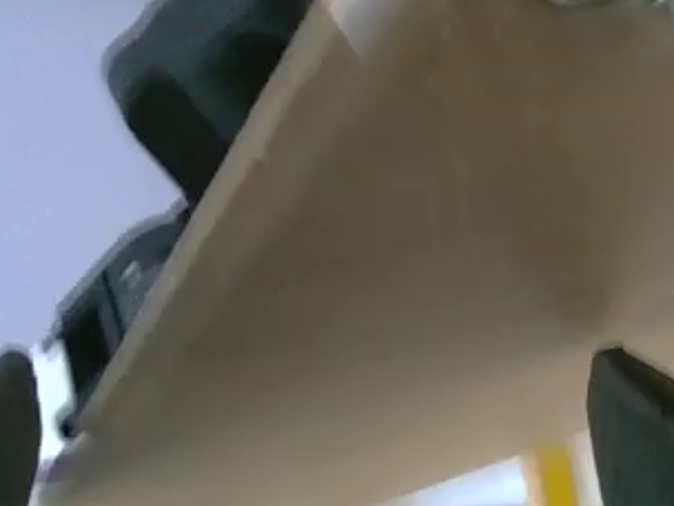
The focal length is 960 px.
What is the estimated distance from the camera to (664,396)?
119 millimetres

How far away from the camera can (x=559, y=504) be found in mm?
491

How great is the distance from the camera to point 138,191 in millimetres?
952

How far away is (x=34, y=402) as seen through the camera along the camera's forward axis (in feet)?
0.46

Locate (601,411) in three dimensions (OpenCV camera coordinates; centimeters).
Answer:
(3.8, 2.3, 13.9)

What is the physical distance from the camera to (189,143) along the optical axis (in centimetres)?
27.9

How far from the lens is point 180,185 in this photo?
287 mm

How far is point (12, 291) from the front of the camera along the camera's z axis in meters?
0.89

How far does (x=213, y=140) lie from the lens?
0.28 m

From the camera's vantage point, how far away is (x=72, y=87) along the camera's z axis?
0.94 metres
